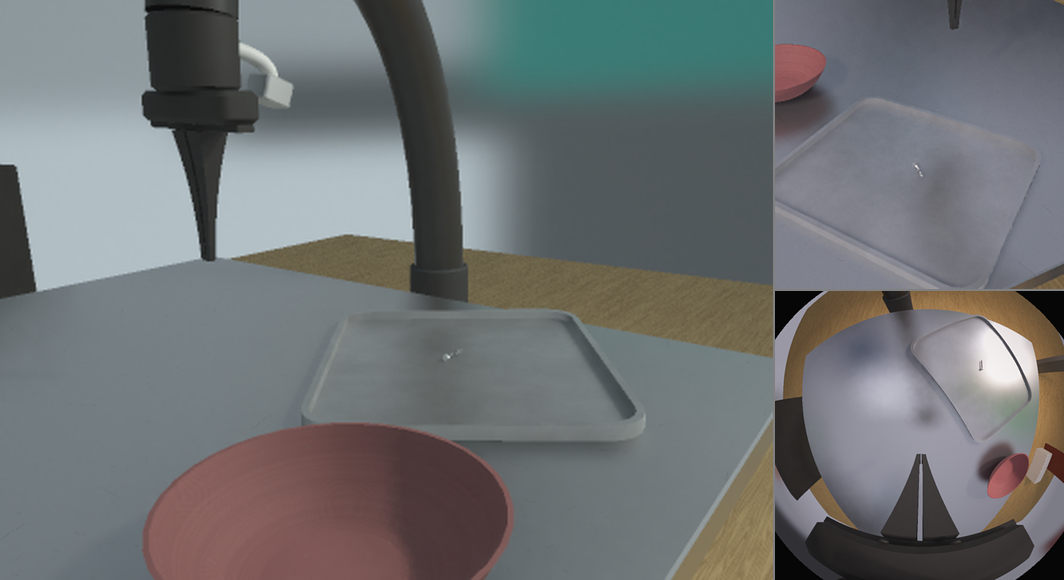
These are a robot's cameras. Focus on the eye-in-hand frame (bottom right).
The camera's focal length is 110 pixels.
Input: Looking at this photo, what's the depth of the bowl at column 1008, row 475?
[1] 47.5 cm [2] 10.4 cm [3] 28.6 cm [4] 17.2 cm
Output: 3
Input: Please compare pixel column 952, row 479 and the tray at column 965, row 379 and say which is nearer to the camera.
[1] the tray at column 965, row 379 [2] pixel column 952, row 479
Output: 1
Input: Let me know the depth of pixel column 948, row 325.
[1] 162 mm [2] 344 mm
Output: 1
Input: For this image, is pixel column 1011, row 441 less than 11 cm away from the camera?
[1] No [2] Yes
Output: 1
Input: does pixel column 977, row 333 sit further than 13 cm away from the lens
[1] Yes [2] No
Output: 1
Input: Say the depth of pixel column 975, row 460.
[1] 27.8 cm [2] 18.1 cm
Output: 1
